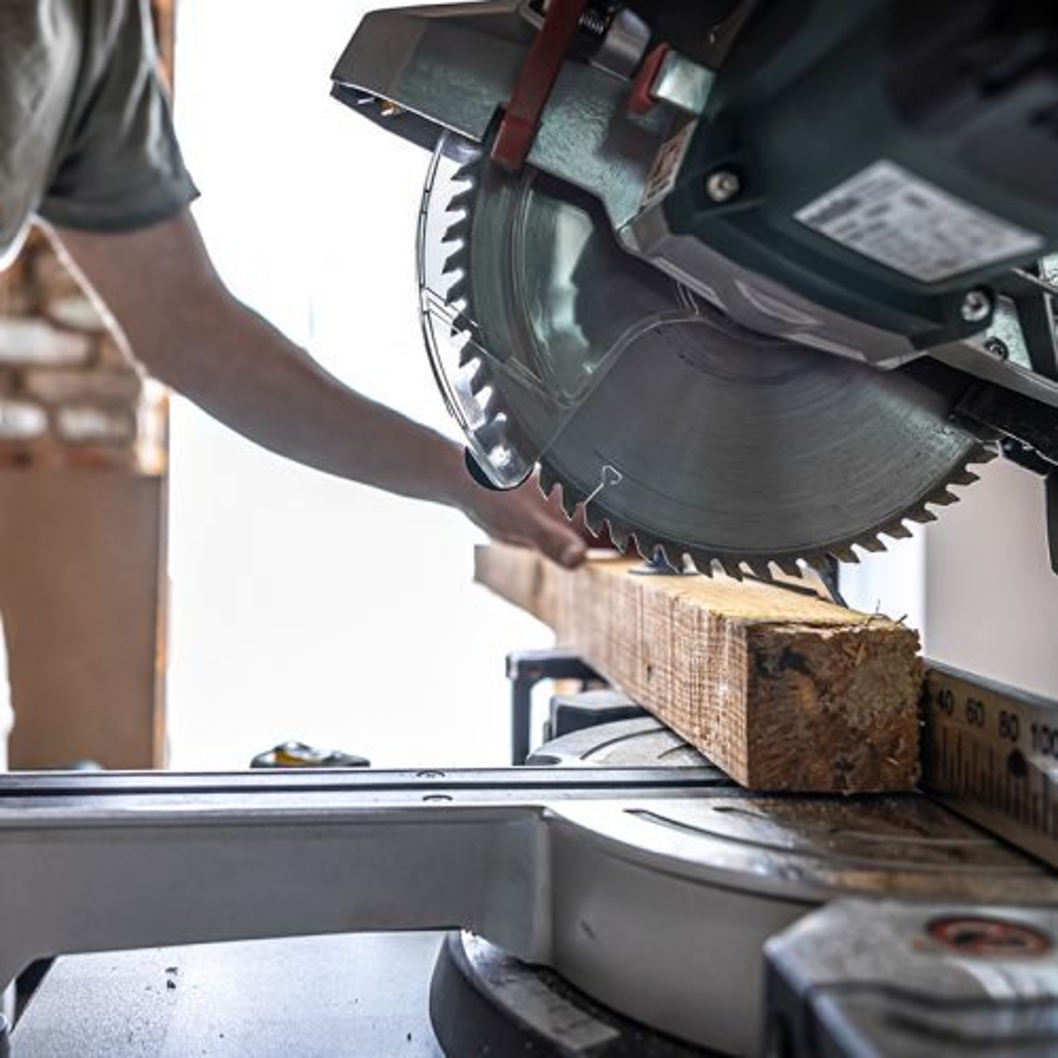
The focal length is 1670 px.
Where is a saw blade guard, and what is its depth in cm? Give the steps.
Position in the image: (523, 307)
Edges: (481, 147), (599, 485)
Apparent size = sqrt((599 - 481)^2 + (485 - 147)^2) = 358 px
Actual size ≈ 17.6 cm
Depth = focal length * actual size / apparent size = 1670 * 17.6 / 358 = 82.1 cm
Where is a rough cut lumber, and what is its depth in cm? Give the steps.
Position in the image: (739, 667)
Edges: (477, 561), (917, 739)
Apparent size = sqrt((917 - 477)^2 + (739 - 561)^2) = 475 px
Actual size ≈ 24.0 cm
Depth = focal length * actual size / apparent size = 1670 * 24.0 / 475 = 84.4 cm
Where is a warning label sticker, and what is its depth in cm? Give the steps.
Position in the image: (913, 225)
Edges: (811, 202), (1037, 248)
Apparent size = sqrt((1037 - 811)^2 + (248 - 202)^2) = 231 px
Actual size ≈ 8.9 cm
Depth = focal length * actual size / apparent size = 1670 * 8.9 / 231 = 64.3 cm
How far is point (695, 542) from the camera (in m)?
0.84
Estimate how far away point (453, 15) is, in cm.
76.9
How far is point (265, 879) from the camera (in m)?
0.75
